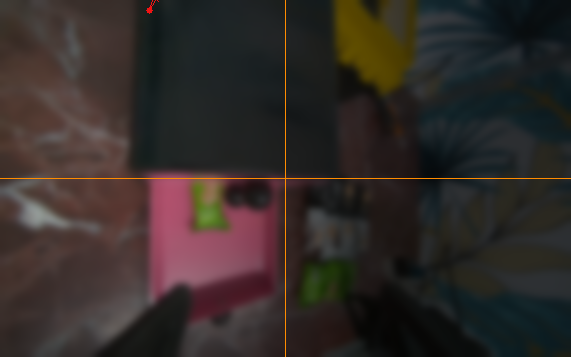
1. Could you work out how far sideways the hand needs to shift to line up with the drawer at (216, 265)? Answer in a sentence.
The side-to-side move that centers the gripper on the drawer at (216, 265) is 10.5 cm to the left.
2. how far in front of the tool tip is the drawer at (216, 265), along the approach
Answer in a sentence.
Moving straight along its axis, the tool tip reaches the level of the drawer at (216, 265) after 15.6 cm.
